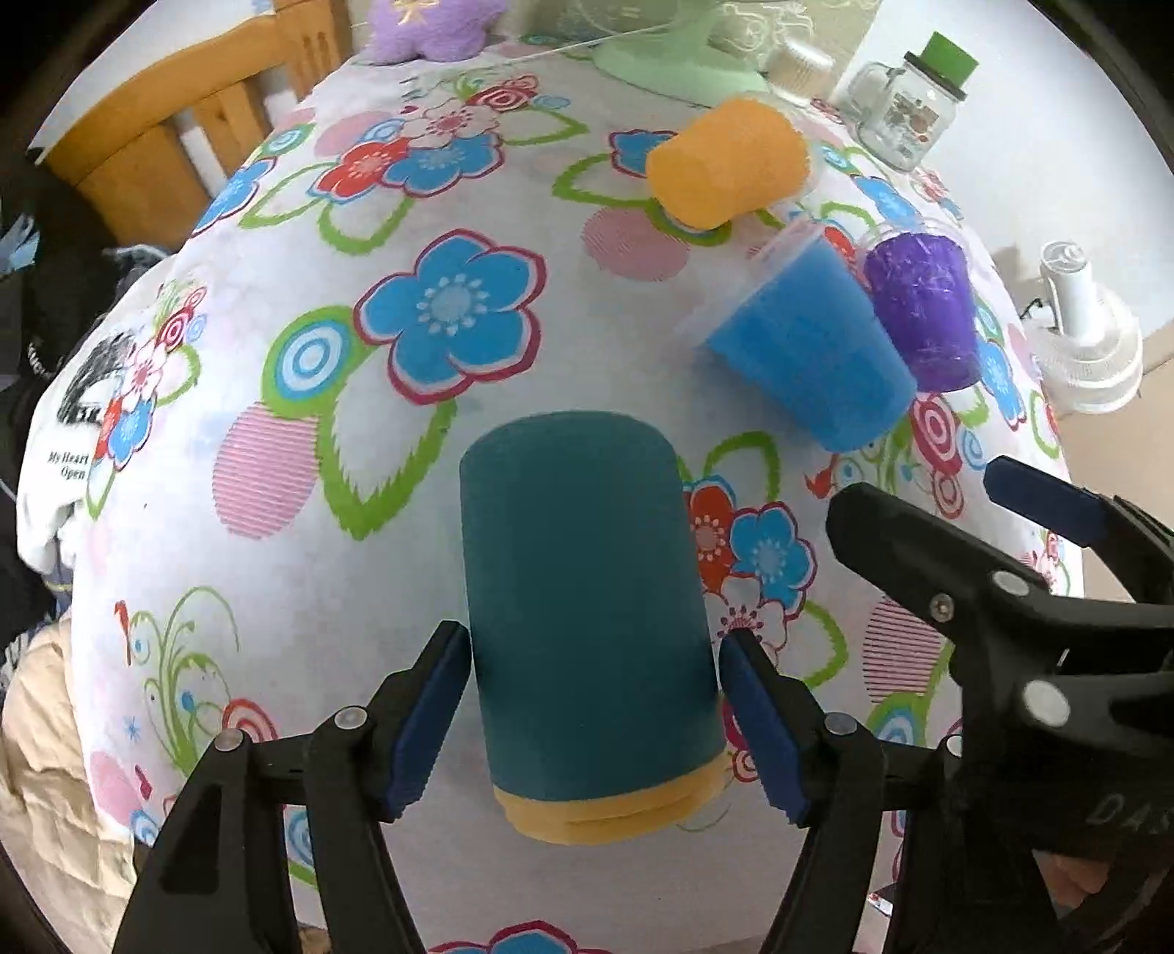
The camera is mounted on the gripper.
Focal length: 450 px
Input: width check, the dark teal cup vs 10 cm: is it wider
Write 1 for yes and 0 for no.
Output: 0
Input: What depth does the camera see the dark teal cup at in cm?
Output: 10.0 cm.
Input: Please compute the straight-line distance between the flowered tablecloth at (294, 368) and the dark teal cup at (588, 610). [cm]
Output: 16.6 cm.
